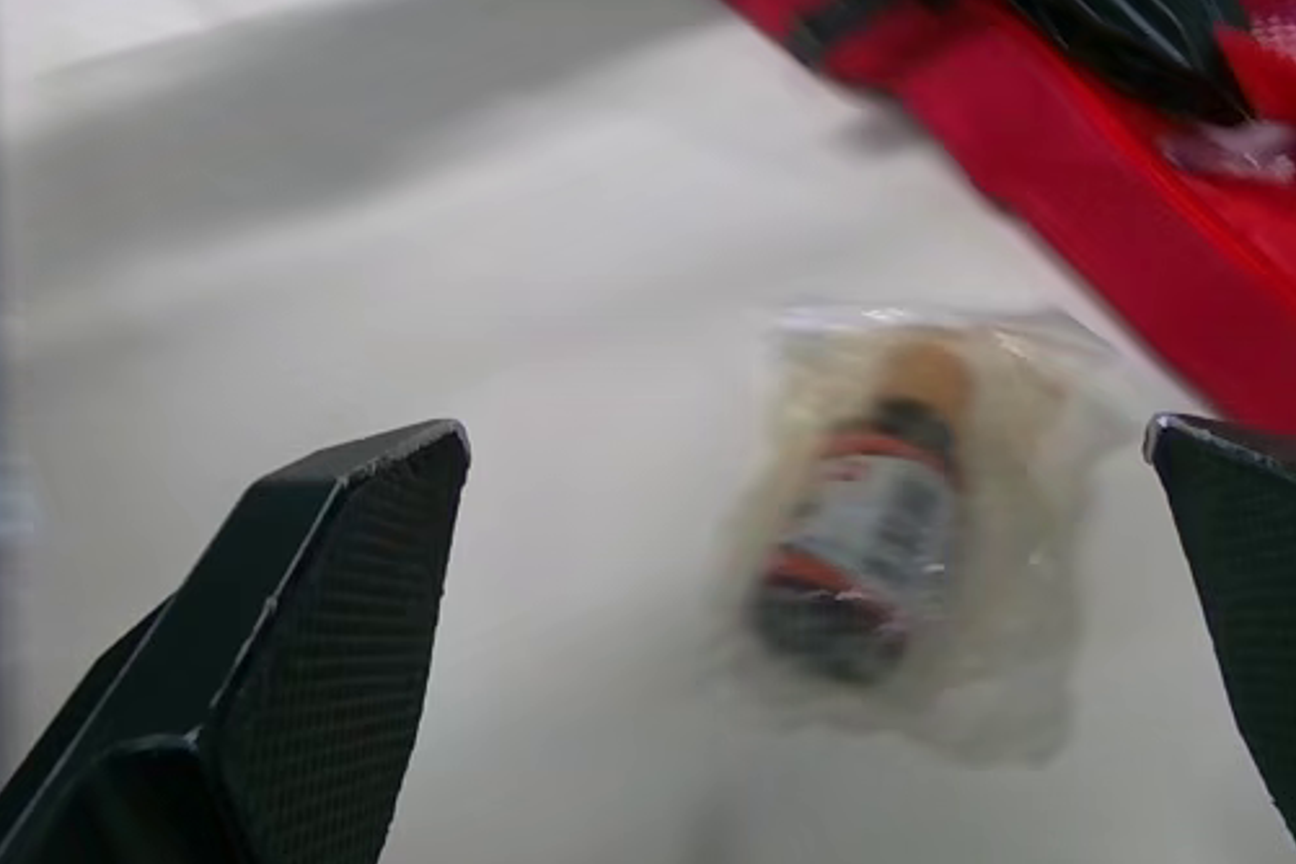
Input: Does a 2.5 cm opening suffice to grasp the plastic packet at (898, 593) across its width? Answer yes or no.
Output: no
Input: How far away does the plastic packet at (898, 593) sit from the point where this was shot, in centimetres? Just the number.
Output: 16.5
